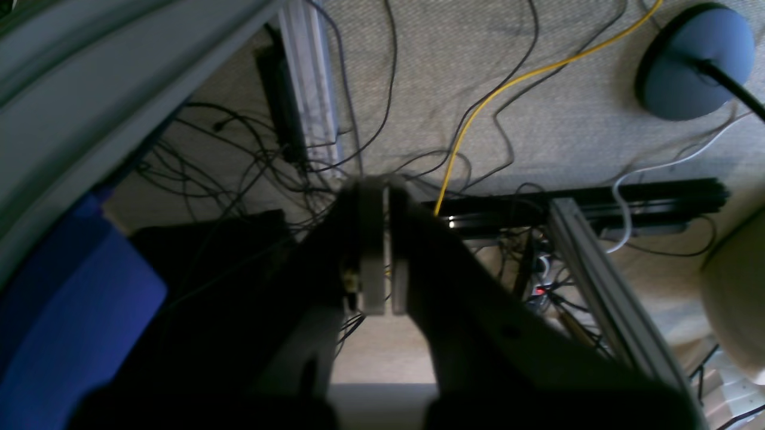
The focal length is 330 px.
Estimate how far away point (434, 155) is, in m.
0.721
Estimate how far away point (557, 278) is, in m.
0.870
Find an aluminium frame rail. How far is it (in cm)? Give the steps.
Location: (603, 286)
Opposite edges: (592, 314), (631, 289)
Size in pixels = √((631 − 592)² + (314 − 289)²) = 46 px
Real size ≈ 7.8 cm
Depth = focal length × real size / size in pixels = 330 × 7.8 / 46 = 56.0 cm
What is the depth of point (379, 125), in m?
0.666
